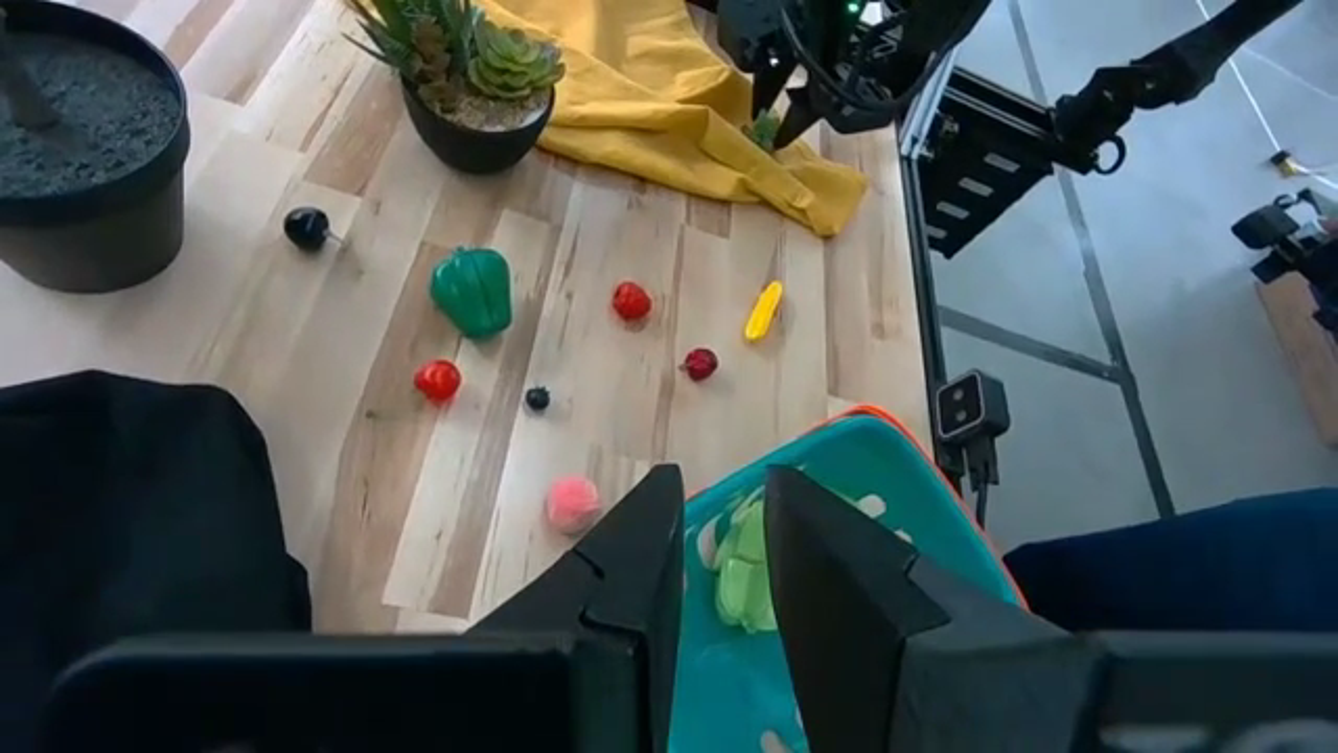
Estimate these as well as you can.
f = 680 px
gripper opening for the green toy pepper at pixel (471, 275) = 5cm
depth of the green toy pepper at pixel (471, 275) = 40cm
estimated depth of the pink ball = 38cm
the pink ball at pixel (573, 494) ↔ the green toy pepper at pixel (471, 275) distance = 14cm
